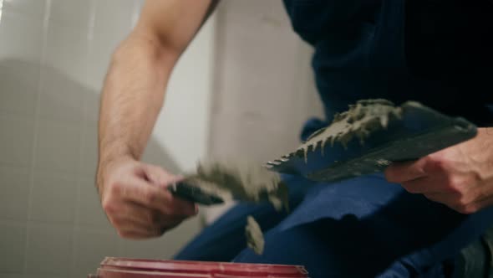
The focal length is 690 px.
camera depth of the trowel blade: 86.5 centimeters
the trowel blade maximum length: 26.0 centimeters
